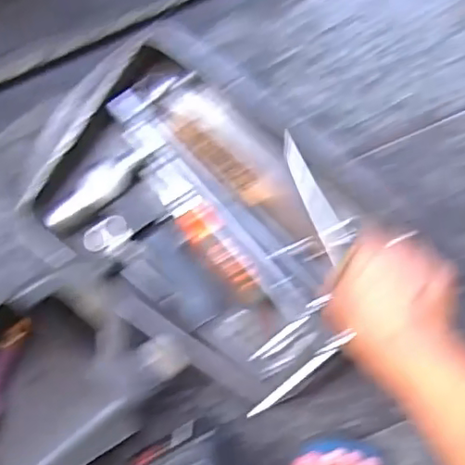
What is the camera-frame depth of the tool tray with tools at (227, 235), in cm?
61.1
